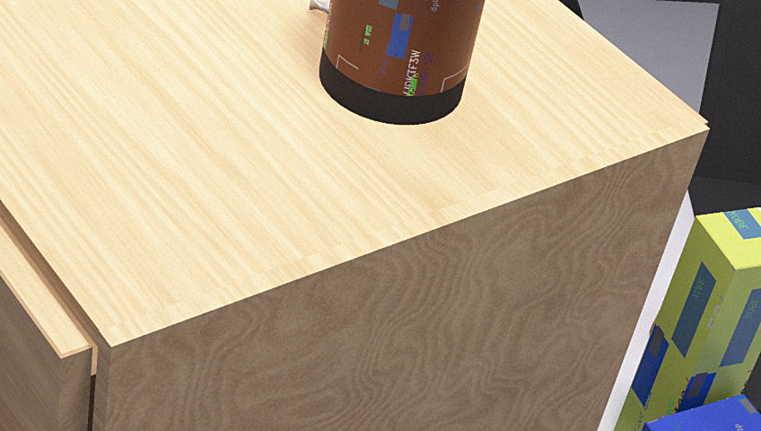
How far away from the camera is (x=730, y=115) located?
3.871 ft

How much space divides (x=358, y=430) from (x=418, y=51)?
0.159m

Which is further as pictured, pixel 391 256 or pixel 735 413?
pixel 735 413

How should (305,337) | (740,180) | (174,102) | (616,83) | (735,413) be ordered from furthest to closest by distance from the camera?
(740,180) > (735,413) > (616,83) > (174,102) > (305,337)

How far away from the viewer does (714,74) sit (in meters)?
1.172

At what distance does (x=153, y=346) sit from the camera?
0.538 meters

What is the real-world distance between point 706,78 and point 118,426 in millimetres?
728

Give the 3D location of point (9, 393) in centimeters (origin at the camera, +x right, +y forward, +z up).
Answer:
(-13.7, 58.7, -6.6)

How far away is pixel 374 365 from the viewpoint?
63.3 centimetres

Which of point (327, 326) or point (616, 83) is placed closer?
point (327, 326)

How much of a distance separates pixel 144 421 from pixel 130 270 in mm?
54

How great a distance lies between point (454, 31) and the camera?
0.622 metres

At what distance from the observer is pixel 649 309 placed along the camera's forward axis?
3.556 ft

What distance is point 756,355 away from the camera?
0.899 m

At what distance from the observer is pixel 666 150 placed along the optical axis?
0.667m

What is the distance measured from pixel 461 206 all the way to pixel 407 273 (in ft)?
0.109

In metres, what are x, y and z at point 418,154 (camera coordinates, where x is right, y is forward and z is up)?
(0.015, 0.632, 0.024)

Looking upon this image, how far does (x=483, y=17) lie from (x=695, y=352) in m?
0.268

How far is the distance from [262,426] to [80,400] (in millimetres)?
84

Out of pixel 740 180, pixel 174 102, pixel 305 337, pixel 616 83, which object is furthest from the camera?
pixel 740 180

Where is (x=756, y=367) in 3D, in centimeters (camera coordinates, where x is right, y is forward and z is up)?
(24.7, 103.9, -10.0)

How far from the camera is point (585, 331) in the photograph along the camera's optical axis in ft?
2.380

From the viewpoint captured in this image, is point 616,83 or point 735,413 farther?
point 735,413
